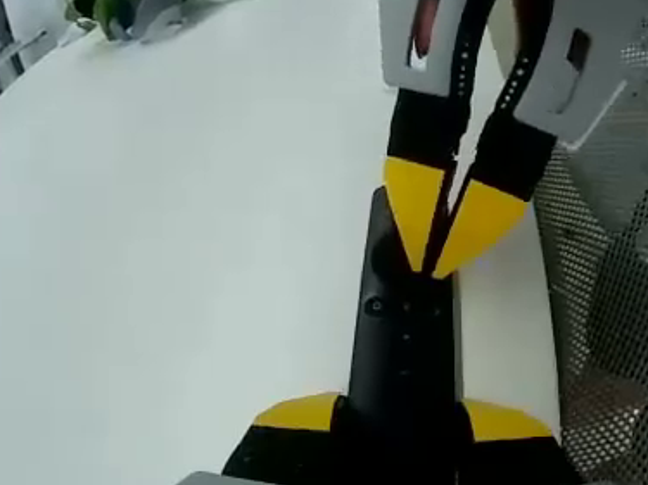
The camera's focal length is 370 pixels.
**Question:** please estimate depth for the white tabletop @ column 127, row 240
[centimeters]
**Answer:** Close to 19.9 cm.

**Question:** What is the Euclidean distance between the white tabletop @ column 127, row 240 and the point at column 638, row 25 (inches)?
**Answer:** Somewhere around 10.0 in.

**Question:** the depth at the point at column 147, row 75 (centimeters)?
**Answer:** Estimated at 36.6 cm.

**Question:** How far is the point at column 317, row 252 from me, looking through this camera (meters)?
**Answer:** 0.173 m or so.

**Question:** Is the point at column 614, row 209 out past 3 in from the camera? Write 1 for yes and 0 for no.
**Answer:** 1

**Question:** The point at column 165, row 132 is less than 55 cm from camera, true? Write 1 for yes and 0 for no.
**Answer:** 1

